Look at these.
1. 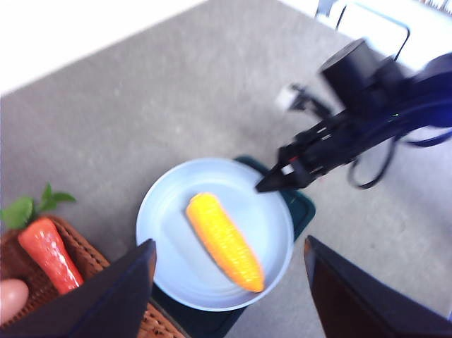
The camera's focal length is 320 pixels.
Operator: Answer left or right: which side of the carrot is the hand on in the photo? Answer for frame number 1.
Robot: right
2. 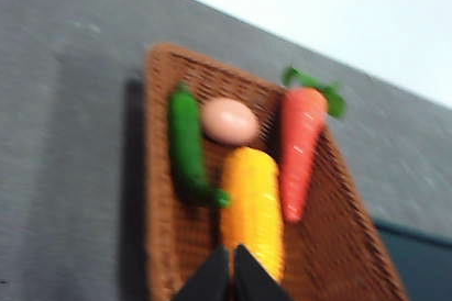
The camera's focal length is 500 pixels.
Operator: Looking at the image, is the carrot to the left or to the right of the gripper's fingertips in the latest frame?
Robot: right
